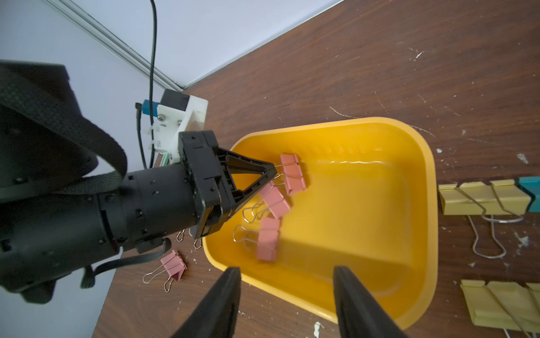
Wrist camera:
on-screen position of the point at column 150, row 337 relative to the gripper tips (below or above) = below
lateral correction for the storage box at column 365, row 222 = right
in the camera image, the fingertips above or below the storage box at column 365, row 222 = below
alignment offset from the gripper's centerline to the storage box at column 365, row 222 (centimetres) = right: 10 and down: 6
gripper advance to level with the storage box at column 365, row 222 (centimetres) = 10
